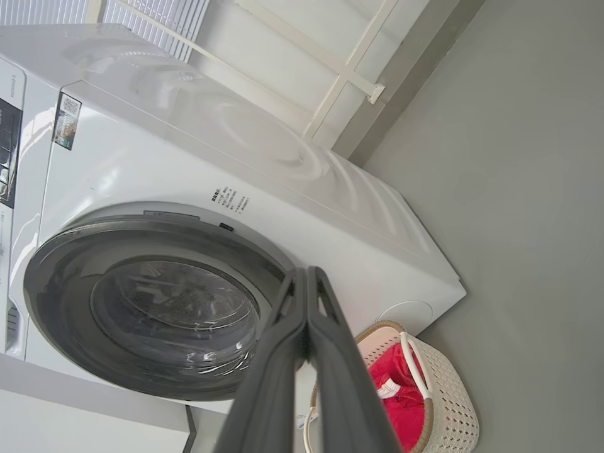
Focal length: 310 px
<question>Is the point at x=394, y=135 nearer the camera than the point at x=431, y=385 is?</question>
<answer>no</answer>
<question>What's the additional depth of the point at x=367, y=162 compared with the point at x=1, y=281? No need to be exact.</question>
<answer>91 cm</answer>
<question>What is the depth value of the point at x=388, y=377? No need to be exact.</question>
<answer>55 cm</answer>
